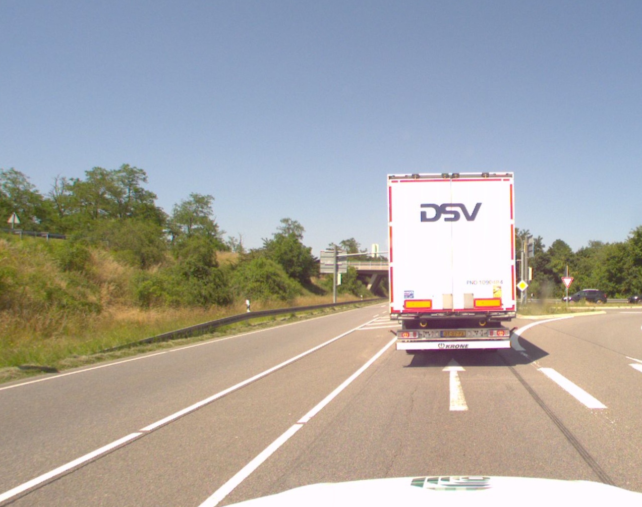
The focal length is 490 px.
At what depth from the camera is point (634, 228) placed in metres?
49.0

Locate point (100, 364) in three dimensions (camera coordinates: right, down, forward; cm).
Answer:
(-489, 262, 1294)

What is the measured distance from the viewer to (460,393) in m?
6.91

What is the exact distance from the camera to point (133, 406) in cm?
764

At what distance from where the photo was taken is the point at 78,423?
22.2 feet

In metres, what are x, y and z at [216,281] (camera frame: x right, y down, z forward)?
(-6.07, 1.86, 33.39)

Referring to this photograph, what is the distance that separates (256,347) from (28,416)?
26.7ft

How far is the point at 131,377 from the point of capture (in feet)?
34.8

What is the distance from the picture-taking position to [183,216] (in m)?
87.9

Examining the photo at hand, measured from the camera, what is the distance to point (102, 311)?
74.8 feet

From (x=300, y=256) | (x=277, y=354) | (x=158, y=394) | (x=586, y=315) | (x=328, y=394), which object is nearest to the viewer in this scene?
(x=328, y=394)

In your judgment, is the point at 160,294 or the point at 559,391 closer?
the point at 559,391

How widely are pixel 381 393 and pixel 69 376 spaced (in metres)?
6.91

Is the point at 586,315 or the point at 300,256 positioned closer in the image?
the point at 586,315

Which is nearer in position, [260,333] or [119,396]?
[119,396]

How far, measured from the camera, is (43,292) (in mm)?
21179

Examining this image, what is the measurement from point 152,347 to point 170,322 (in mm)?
5885

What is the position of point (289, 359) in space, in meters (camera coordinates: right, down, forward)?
(-0.62, 2.48, 11.96)

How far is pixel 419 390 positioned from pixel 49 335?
1573 cm

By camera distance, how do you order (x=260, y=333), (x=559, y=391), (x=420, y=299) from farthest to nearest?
(x=260, y=333) → (x=420, y=299) → (x=559, y=391)

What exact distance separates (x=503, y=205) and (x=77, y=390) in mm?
8255

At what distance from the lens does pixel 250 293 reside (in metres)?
39.2

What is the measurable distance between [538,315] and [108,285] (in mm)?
22540
